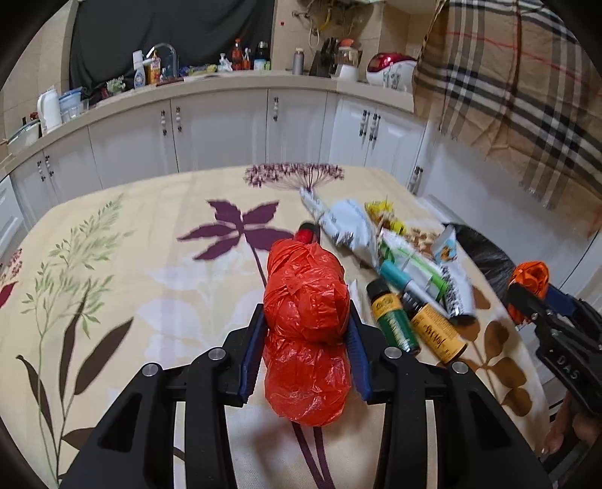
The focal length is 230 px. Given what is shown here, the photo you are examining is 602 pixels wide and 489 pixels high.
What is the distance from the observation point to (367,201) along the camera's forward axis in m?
0.31

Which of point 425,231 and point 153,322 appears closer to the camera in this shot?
point 153,322

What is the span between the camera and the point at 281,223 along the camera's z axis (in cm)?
26.1

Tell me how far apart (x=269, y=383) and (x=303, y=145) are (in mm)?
1172

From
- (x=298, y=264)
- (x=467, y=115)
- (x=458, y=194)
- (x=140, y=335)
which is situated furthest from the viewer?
(x=458, y=194)

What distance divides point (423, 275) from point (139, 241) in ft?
0.98

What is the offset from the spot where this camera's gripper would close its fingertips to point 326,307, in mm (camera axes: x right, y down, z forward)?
(10, -12, -37)

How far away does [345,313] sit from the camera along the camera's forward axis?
9.9 centimetres

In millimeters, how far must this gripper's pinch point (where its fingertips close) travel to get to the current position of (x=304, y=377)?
44

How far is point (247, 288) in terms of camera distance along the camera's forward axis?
0.19m

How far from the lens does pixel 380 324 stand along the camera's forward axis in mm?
157

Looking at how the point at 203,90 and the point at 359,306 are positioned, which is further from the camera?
the point at 203,90

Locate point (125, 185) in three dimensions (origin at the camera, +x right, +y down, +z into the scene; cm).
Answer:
(-33.2, -12.4, 31.9)

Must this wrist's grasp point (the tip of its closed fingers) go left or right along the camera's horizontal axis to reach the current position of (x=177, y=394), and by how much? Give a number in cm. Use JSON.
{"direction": "left", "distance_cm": 4.4}

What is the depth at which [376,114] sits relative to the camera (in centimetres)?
75.1

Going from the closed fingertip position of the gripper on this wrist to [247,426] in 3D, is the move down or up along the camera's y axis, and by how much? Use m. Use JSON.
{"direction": "down", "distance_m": 0.073}

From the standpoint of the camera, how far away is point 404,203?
0.32 m

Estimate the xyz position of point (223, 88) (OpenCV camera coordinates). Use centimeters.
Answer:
(-33.8, -68.6, 74.0)

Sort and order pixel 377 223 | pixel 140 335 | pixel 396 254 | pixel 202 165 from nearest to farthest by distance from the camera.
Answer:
1. pixel 140 335
2. pixel 396 254
3. pixel 377 223
4. pixel 202 165

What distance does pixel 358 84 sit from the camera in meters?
0.76

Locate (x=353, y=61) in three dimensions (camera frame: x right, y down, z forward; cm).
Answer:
(27.7, -107.4, 94.5)

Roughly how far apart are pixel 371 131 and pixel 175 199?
0.80 m

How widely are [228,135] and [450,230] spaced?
1.01 m

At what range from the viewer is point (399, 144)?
0.70 meters

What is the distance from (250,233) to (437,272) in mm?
190

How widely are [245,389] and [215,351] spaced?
0.02 m

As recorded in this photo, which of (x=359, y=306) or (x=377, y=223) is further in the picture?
(x=377, y=223)
